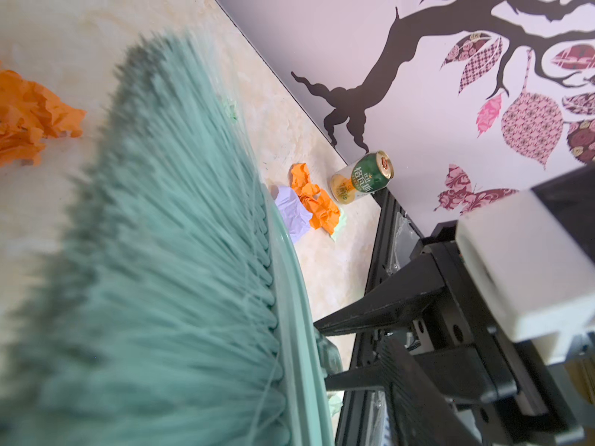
**Which is further off, point x=418, y=95 or point x=341, y=105?
A. point x=418, y=95
B. point x=341, y=105**
B

**What distance is point x=205, y=410 from the camera at?
A. 35 cm
B. 12 cm
C. 20 cm
D. 7 cm**
D

**dist point x=252, y=29 to point x=443, y=414?
A. 43 cm
B. 64 cm**
B

**Along the viewing direction, how far away is point x=252, y=29?
A. 86 cm
B. 52 cm**
B

**Tell me the distance between point x=205, y=410 and point x=400, y=417.
A. 3 cm
B. 6 cm**
B

**What's the distance to point x=285, y=103 from the camera position?
A. 49 cm
B. 235 cm
C. 107 cm
D. 516 cm**
A

**I want to know how far point x=443, y=414 is from the camera.
A. 9 cm
B. 6 cm
C. 12 cm**
B

**How far away from the viewer does point x=400, y=417 sit?
A. 5 cm
B. 8 cm**
B

